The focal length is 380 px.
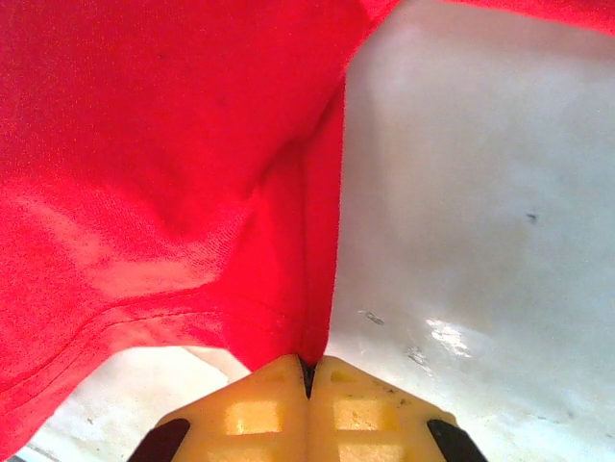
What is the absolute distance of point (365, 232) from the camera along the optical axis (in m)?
0.097

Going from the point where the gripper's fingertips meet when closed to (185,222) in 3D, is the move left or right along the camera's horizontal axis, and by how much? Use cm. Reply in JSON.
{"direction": "left", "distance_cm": 3.4}

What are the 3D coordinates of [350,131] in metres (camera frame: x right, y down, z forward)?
(0.010, -0.025, 0.090)

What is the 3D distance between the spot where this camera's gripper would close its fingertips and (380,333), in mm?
24

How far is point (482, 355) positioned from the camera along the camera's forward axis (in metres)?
0.100

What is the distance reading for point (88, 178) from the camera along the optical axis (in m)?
0.102

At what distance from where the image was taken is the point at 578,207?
0.085m

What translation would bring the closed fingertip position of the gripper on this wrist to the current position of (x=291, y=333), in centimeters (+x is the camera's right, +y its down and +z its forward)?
(-0.5, -0.8, 1.3)

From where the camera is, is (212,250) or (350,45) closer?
(350,45)

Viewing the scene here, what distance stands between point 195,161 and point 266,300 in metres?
0.042

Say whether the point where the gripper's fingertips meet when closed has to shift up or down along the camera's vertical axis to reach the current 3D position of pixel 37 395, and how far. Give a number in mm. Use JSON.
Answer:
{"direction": "down", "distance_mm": 22}

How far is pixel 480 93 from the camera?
0.082 metres

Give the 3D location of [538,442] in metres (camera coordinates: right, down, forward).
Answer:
(0.065, 0.058, 0.104)

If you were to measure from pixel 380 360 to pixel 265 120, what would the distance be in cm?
7.2

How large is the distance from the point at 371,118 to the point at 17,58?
0.299ft

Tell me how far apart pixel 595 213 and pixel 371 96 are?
0.057m

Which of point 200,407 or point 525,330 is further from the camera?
point 525,330

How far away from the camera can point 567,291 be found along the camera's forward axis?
0.091 metres

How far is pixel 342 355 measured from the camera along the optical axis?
0.359 feet

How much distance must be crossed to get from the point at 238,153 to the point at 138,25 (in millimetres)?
38

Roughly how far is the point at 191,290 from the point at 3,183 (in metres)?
0.061

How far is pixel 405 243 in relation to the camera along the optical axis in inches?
3.77

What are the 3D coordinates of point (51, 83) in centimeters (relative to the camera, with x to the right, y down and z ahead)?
(-6.6, -3.9, 9.7)

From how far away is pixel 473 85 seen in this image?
82 mm

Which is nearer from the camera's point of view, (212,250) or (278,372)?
(278,372)
